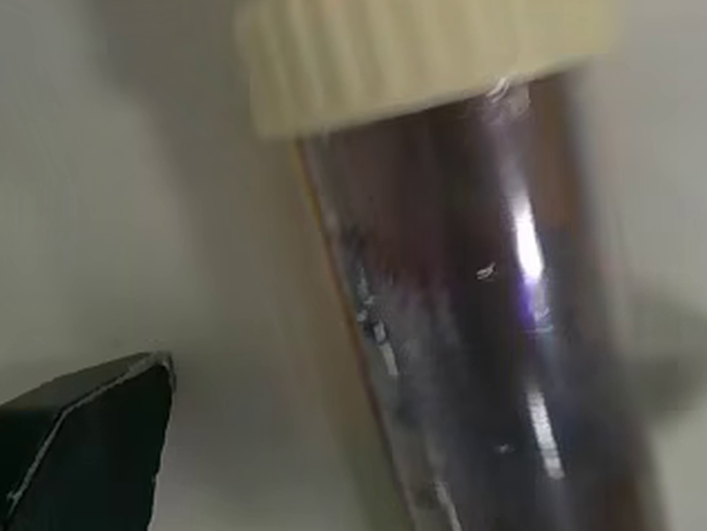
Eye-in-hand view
(1) Point to the tube, then give the depth in mm.
Solution: x=505, y=440, 91 millimeters
